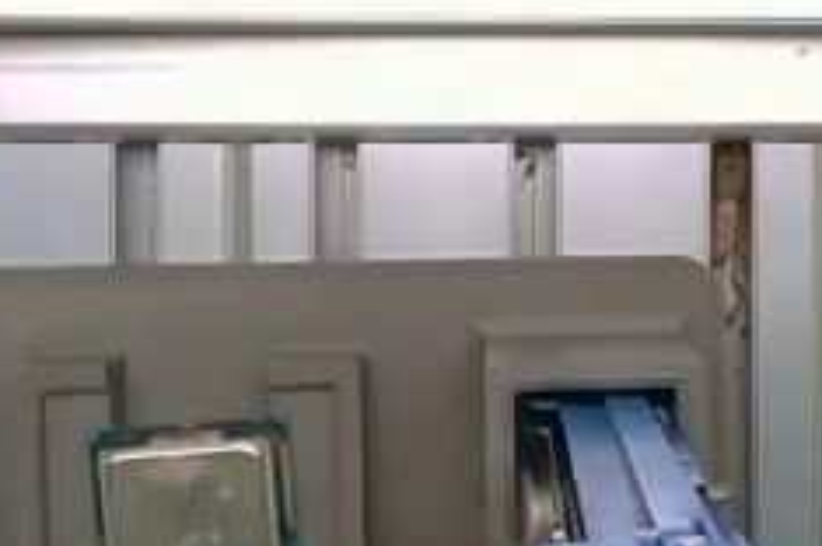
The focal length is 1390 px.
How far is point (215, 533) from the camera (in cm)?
25.8
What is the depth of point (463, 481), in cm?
27.1
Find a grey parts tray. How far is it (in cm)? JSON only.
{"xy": [393, 369], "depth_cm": 27.0}
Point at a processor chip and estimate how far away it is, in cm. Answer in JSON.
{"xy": [194, 502], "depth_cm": 25.8}
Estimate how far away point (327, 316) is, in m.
0.270
